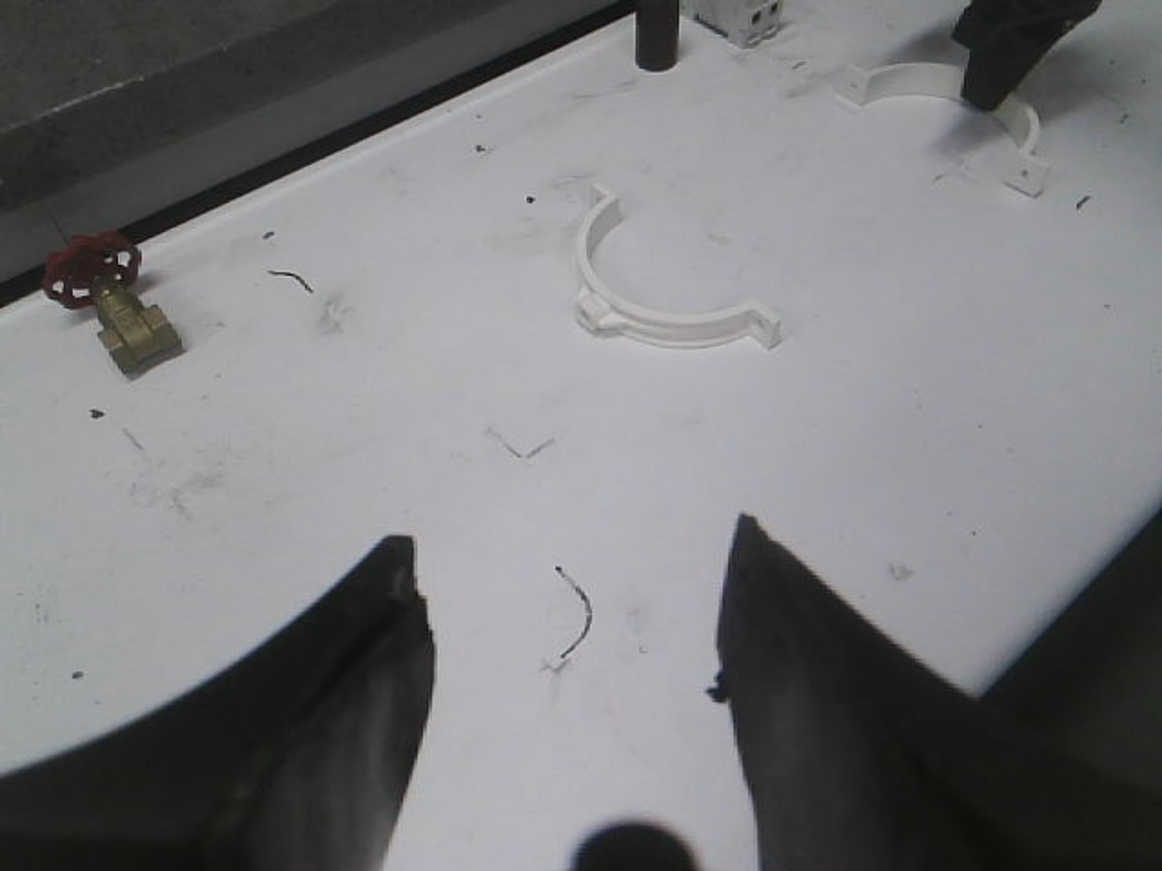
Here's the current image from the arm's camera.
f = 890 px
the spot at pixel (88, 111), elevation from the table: 89 millimetres
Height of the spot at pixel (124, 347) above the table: 20 millimetres
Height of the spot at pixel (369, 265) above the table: 0 millimetres
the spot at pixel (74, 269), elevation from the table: 36 millimetres
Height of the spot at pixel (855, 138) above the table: 0 millimetres
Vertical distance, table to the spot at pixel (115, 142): 66 millimetres
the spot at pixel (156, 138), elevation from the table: 59 millimetres
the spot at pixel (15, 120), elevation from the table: 96 millimetres
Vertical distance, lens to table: 355 millimetres
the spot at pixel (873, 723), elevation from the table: 276 millimetres
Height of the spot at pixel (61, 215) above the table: 34 millimetres
